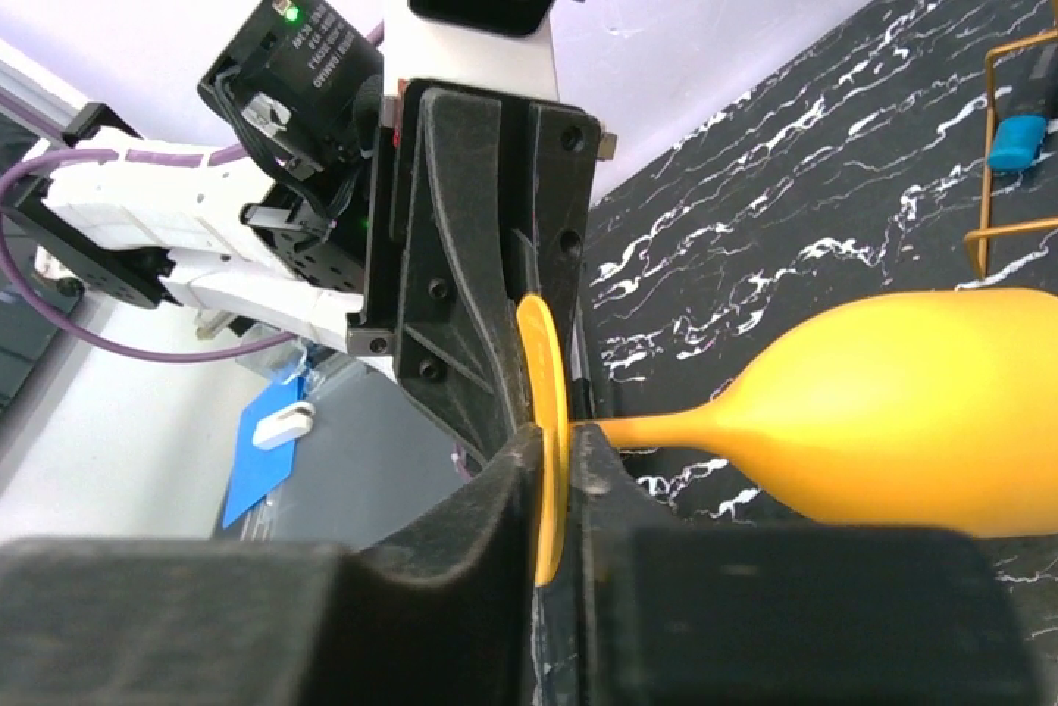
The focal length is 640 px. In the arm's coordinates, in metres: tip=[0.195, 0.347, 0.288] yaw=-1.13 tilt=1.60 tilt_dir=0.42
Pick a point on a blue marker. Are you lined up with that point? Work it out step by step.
Blue marker: pixel (1030, 106)
Going straight down, the gripper lands at: (900, 686)
Error right in the picture ≈ 0.199 m
Error up in the picture ≈ 0.309 m
Picture right, in the arm's axes = (cos(yaw), sin(yaw)) = (cos(-1.13), sin(-1.13)) = (0.427, -0.904)
Picture up, in the arm's axes = (-sin(yaw), cos(yaw)) = (0.904, 0.427)
Move = error right · picture right + error up · picture up = 0.199 · (0.427, -0.904) + 0.309 · (0.904, 0.427) = (0.364, -0.048) m
Target = tip + move = (0.195, 0.347) + (0.364, -0.048) = (0.559, 0.299) m
Distance to move = √(0.364² + (-0.048)²) = 0.367 m
Lined up (within 0.02 m)? 0.367 ≥ 0.02, so no
